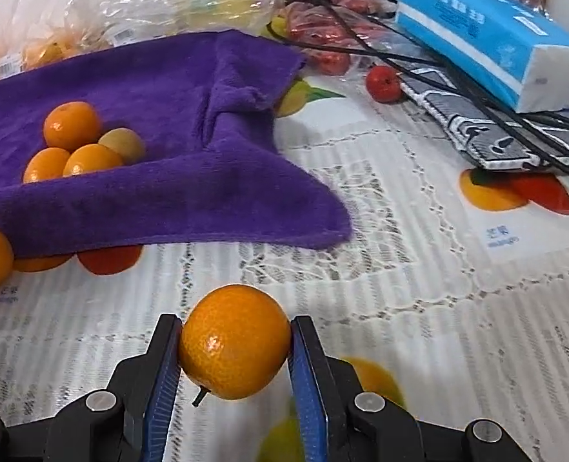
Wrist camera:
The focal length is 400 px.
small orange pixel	(235,343)
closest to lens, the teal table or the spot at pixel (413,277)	Not in frame
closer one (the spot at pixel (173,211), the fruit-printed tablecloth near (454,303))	The fruit-printed tablecloth near (454,303)
